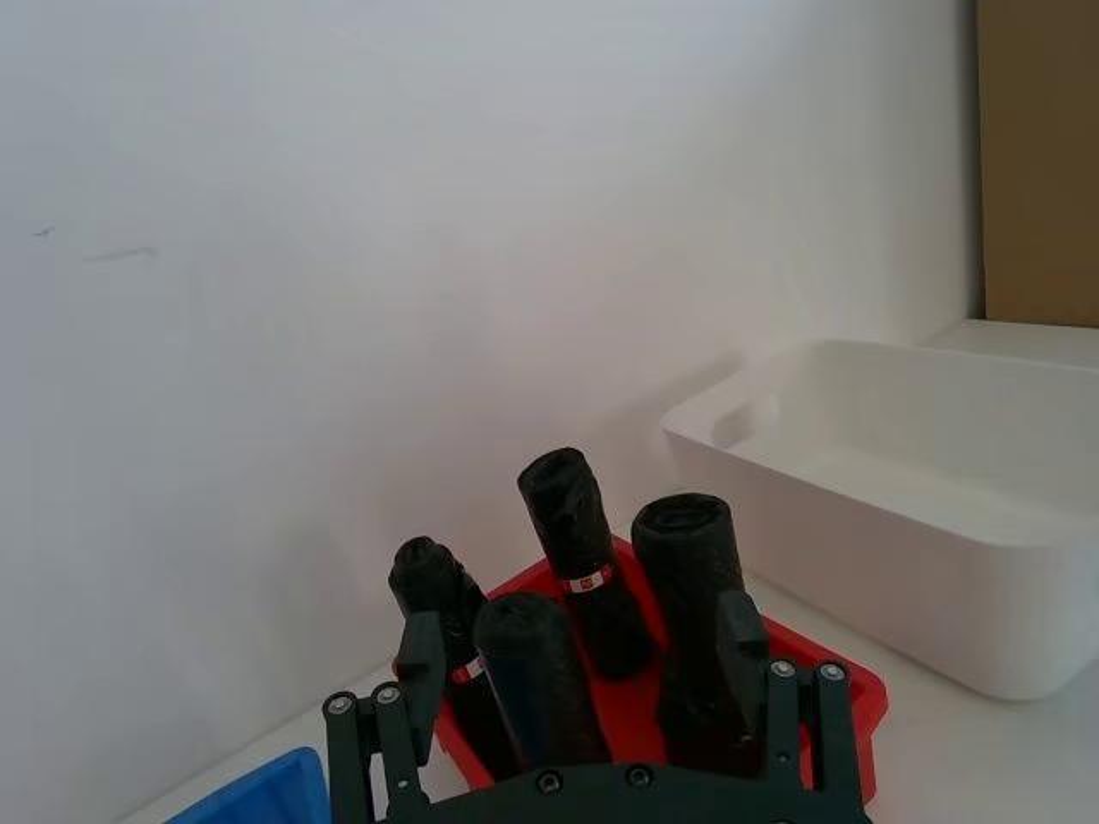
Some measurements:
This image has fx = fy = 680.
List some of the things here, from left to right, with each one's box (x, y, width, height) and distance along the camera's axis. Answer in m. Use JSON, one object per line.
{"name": "black cylindrical roll", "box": [388, 537, 131, 242], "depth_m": 0.353}
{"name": "red plastic bin", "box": [436, 541, 452, 261], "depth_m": 0.431}
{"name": "black cylindrical roll", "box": [474, 592, 136, 177], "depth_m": 0.275}
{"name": "black cylindrical roll", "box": [519, 448, 134, 230], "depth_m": 0.392}
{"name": "black cylindrical roll", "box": [632, 494, 122, 280], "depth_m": 0.311}
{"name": "white plastic bin", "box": [663, 342, 436, 358], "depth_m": 0.520}
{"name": "brown cardboard box", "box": [977, 0, 122, 326], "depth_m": 0.692}

